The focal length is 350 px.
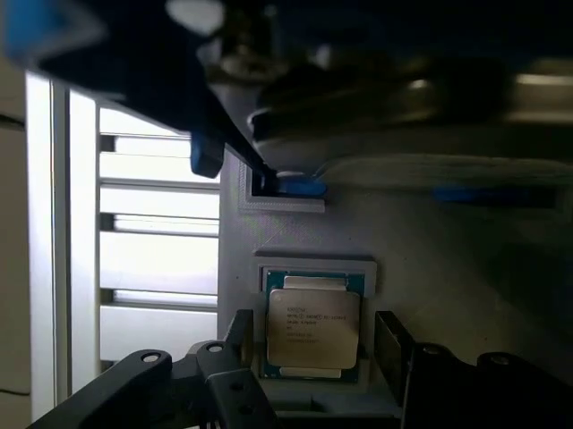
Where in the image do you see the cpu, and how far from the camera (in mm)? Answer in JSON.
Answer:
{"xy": [313, 312], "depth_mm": 158}

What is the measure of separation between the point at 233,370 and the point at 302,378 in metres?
0.09

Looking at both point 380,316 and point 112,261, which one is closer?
point 380,316

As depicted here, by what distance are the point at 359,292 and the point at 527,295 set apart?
0.09 m

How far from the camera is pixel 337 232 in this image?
168 mm

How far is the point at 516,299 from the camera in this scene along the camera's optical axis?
0.17 meters

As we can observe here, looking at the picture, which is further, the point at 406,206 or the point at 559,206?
the point at 406,206

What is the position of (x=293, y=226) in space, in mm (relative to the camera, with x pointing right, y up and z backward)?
(3, -4, -168)

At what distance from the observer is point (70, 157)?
0.17m

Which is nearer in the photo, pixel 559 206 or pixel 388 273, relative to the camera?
pixel 559 206

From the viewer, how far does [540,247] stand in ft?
0.55

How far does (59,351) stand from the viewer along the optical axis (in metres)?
0.18

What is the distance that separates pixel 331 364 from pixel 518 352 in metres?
0.10

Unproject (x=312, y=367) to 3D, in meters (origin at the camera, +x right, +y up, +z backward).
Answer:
(0.012, -0.068, -0.160)

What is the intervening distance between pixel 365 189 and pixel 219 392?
11.6cm

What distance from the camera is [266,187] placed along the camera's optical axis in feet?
0.48

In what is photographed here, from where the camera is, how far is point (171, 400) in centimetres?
9.2

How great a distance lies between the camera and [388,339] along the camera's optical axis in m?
0.13
